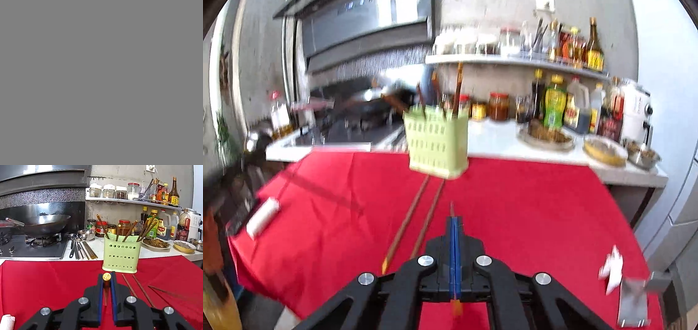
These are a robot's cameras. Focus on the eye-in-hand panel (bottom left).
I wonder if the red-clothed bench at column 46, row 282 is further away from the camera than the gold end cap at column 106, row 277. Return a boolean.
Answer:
True
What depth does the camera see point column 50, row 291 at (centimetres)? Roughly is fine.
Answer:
About 34 centimetres.
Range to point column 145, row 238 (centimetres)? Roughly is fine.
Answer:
Somewhere near 81 centimetres.
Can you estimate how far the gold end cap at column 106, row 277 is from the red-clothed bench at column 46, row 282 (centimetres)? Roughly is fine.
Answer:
Around 34 centimetres.
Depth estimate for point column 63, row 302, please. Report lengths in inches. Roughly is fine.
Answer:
The depth is 12 inches.
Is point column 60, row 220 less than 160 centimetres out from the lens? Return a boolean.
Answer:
True
